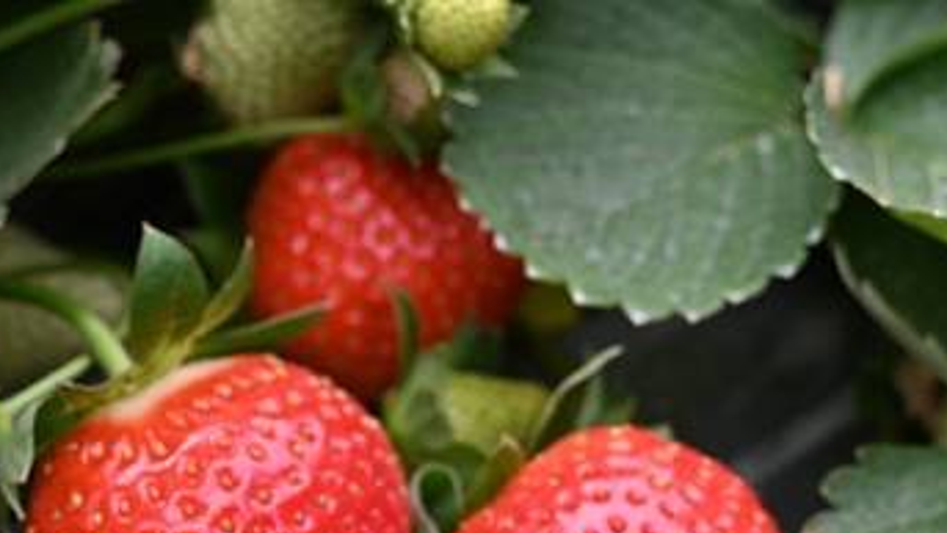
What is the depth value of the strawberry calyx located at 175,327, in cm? Depth: 31.5 cm.
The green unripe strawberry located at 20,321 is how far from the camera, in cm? The camera is 33.9 cm from the green unripe strawberry located at 20,321.
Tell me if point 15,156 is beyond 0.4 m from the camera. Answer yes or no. no
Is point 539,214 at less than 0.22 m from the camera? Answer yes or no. no
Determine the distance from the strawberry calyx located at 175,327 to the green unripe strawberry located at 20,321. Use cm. That's roughly 3.1 cm.
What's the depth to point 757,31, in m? It's 0.346 m away.
